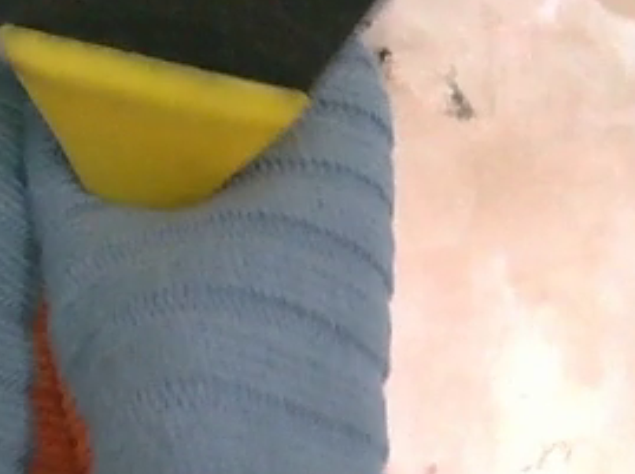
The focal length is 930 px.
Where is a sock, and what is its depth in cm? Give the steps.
Pixel: (220, 328)
Opposite edges: (71, 394), (387, 357)
Size in the image = √((387 − 71)² + (394 − 357)²) = 318 px
Actual size ≈ 4.1 cm
Depth = focal length × actual size ÷ size in the image = 930 × 4.1 ÷ 318 = 12.0 cm
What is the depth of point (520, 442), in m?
0.145
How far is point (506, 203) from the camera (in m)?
0.161
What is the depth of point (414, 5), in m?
0.174
